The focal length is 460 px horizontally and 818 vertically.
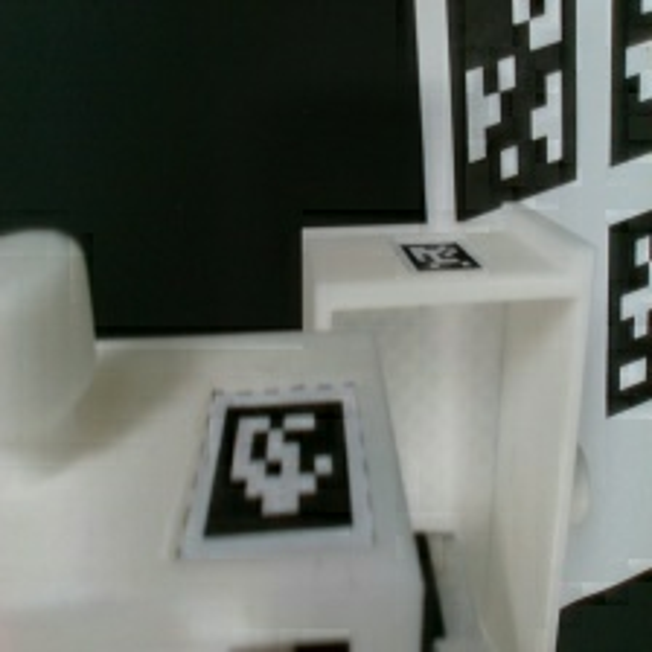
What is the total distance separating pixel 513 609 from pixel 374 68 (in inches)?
4.92

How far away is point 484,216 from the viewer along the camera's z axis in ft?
0.57

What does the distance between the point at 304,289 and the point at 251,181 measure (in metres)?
0.03

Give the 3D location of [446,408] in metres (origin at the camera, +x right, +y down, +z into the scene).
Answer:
(0.046, 0.020, 0.181)

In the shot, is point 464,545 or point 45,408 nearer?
point 45,408

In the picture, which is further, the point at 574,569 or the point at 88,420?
the point at 574,569

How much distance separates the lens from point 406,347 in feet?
0.57

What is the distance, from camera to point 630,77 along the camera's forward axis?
173mm

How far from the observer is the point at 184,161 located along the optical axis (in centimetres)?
15.7

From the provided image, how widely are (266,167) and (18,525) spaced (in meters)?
0.11

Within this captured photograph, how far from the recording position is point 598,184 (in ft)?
0.58

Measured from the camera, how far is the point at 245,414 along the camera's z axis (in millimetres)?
79

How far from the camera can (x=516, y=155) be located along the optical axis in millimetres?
172

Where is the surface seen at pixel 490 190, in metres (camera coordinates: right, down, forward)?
(0.060, -0.027, 0.173)

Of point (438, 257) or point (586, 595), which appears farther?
point (586, 595)

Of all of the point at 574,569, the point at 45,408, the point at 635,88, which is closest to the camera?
the point at 45,408

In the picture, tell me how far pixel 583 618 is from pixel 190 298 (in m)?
0.19

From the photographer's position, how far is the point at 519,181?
0.17 m

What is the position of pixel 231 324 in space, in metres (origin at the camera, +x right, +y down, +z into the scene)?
(-0.036, 0.001, 0.169)

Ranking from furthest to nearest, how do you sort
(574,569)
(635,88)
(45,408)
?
(574,569), (635,88), (45,408)

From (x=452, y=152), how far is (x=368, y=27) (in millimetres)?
40

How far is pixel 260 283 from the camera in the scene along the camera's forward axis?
16.7cm

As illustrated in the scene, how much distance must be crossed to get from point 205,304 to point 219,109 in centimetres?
3.9
